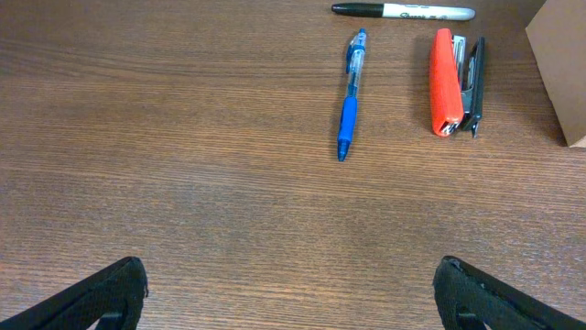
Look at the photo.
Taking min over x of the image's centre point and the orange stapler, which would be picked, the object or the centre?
the centre
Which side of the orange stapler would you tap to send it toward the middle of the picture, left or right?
right
